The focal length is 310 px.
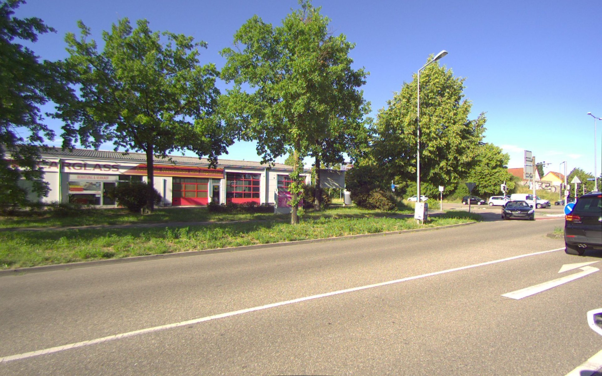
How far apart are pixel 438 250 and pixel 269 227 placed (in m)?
6.08

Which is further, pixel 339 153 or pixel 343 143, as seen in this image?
pixel 339 153

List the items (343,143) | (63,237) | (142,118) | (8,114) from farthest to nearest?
(343,143), (142,118), (63,237), (8,114)

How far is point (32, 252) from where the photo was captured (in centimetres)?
745

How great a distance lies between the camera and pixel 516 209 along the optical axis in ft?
74.1

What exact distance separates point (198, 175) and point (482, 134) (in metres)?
24.6

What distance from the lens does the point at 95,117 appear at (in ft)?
45.9

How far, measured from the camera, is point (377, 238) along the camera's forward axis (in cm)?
1152

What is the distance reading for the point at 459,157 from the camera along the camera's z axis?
16985 mm

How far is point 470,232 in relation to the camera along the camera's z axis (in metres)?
13.3

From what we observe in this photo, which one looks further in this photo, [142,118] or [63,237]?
[142,118]

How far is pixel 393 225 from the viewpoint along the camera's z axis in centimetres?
1516

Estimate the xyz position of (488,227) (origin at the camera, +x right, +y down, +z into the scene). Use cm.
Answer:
(913, 179, 1525)

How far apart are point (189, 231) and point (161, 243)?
204cm

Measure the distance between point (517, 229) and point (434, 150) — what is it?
550 cm

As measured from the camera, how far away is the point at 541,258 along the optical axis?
768cm

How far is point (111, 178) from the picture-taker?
87.2ft

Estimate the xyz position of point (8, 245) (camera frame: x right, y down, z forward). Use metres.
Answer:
(-7.50, 1.35, 7.86)

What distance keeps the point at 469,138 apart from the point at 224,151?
15.1 metres

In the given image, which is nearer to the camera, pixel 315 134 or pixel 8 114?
pixel 8 114

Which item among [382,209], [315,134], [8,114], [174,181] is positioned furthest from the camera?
[174,181]

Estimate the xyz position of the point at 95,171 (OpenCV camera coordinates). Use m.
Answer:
(-17.51, -1.51, 25.96)

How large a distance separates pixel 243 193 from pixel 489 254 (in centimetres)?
3201
